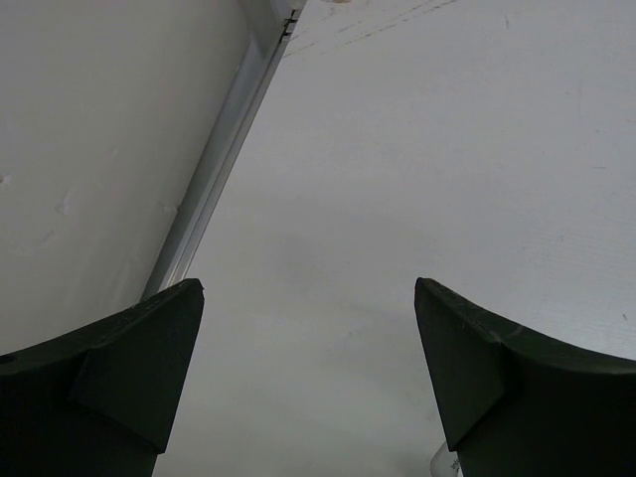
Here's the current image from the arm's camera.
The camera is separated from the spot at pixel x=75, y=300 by 41.2 cm.
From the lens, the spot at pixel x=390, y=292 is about 37.1 cm away.
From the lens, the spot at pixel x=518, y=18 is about 48.2 cm away.
